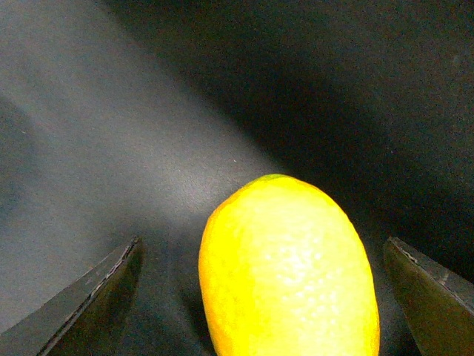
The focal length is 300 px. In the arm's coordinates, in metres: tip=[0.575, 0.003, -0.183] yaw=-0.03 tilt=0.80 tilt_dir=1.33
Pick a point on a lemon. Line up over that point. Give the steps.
Lemon: at (286, 281)
Spot straight below the gripper: (260, 247)
Gap right in the picture ≈ 0.000 m
Gap up in the picture ≈ -0.010 m
Picture right, in the arm's axes = (cos(yaw), sin(yaw)) = (cos(-0.03), sin(-0.03)) = (1.000, -0.030)
Picture up, in the arm's axes = (-sin(yaw), cos(yaw)) = (0.030, 1.000)
Move = gap right * picture right + gap up * picture up = 0.000 * (1.000, -0.030) + (-0.010) * (0.030, 1.000) = (0.000, -0.010) m
New position = tip + move = (0.575, 0.003) + (0.000, -0.010) = (0.575, -0.007) m
Length of the move = sqrt(0.000^2 + (-0.010)^2) = 0.010 m
Lined up to begin with (within 0.02 m)? 0.010 < 0.02, so yes
